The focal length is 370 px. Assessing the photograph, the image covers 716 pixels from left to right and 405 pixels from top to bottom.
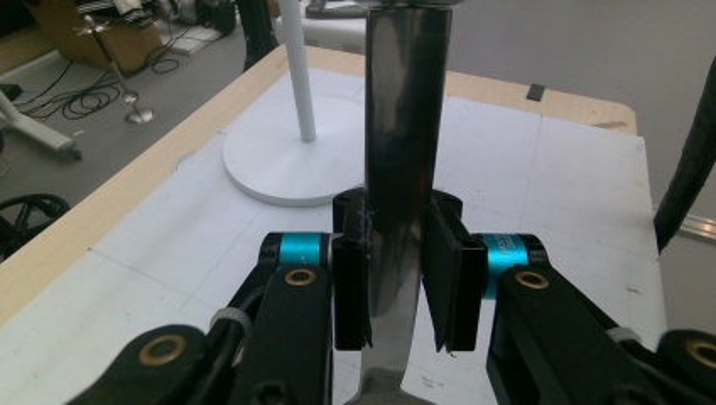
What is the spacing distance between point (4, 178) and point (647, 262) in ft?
6.474

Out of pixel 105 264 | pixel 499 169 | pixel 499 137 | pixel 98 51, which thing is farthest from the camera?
pixel 98 51

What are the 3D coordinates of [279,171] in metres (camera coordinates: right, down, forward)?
(-0.089, -0.035, 0.414)

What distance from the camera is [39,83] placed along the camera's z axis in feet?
6.163

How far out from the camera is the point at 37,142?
5.100 feet

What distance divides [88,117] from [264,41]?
3.182ft

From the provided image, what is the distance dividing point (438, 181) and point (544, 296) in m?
0.354

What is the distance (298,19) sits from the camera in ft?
1.121

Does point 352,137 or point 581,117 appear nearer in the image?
point 352,137

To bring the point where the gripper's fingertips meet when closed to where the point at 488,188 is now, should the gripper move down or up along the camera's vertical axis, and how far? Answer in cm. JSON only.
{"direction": "up", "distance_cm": 2.4}

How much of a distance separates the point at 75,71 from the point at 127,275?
221.4 centimetres

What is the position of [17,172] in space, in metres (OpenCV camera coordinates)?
(-1.341, -0.117, 1.433)

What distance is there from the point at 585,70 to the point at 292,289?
2.276m

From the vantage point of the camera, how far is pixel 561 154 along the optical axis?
441 mm

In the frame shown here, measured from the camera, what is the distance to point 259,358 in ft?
0.169

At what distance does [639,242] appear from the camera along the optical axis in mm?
352

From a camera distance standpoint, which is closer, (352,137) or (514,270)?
(514,270)

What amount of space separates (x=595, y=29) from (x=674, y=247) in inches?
63.76

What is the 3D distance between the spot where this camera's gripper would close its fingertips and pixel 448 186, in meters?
0.307

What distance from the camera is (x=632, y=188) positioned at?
401mm

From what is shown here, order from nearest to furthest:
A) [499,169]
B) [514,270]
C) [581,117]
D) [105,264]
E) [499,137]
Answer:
1. [514,270]
2. [105,264]
3. [499,169]
4. [499,137]
5. [581,117]

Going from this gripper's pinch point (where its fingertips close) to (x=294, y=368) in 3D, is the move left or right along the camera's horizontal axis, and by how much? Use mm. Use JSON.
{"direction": "left", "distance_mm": 18}

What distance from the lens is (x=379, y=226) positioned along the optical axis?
85 mm

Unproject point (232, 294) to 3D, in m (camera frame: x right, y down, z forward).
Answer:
(-0.112, 0.081, 0.324)

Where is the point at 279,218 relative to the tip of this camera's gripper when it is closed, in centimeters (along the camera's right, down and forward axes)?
(-9.1, 0.9, 26.8)

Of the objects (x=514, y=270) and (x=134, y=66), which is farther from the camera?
(x=134, y=66)

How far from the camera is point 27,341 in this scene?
30.0 centimetres
